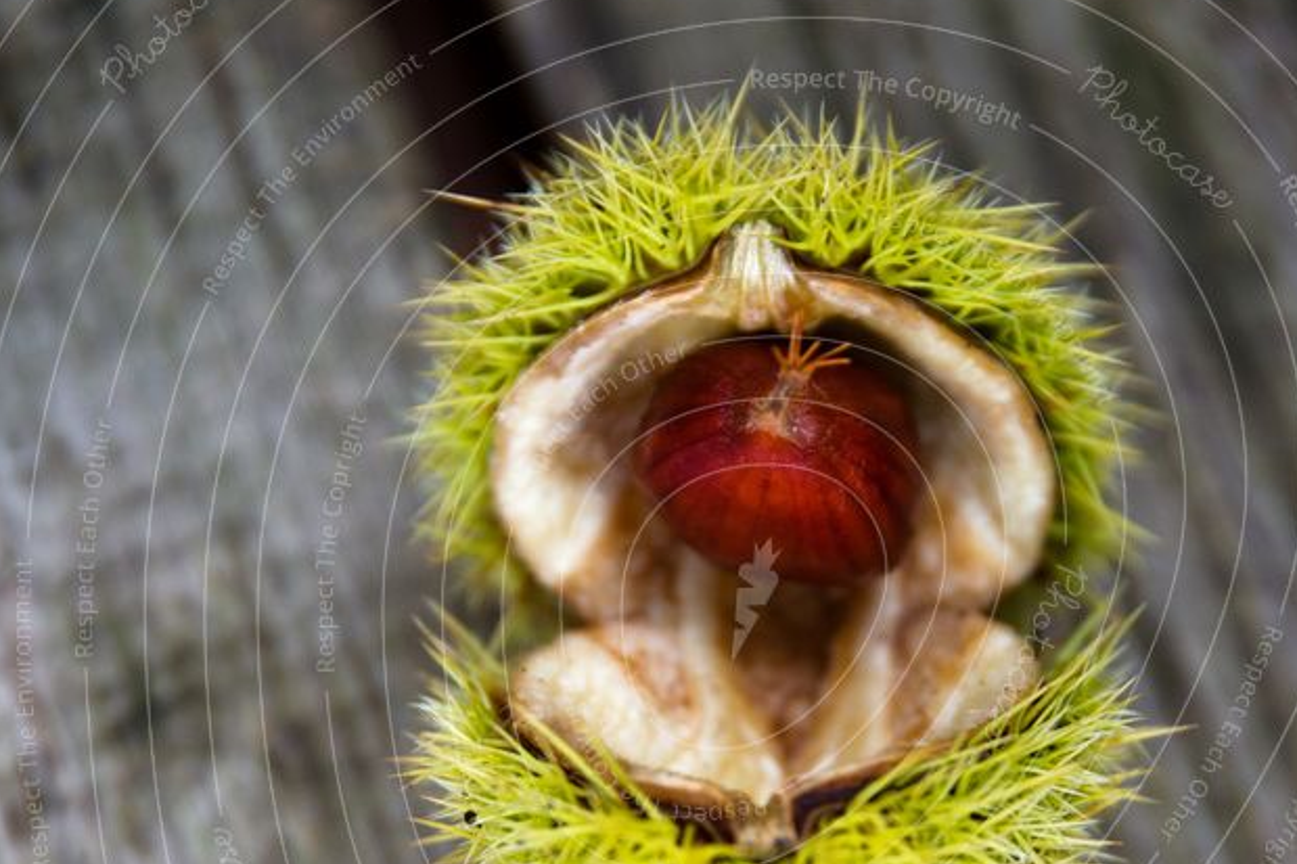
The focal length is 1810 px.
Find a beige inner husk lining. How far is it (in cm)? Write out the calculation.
Location: (800, 639)
Opposite edges: (716, 245), (804, 831)
Apparent span = √((804 − 716)² + (831 − 245)²) = 593 px
Real span ≈ 5.3 cm
Distance from the camera = focal length × real span / apparent span = 1810 × 5.3 / 593 = 16.2 cm
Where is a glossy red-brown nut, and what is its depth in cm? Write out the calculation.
Location: (783, 459)
Opposite edges: (649, 408), (913, 505)
Apparent span = √((913 − 649)² + (505 − 408)²) = 281 px
Real span ≈ 2.4 cm
Distance from the camera = focal length × real span / apparent span = 1810 × 2.4 / 281 = 15.5 cm
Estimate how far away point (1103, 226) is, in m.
0.191
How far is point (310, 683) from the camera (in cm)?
18.9
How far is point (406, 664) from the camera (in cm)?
18.9
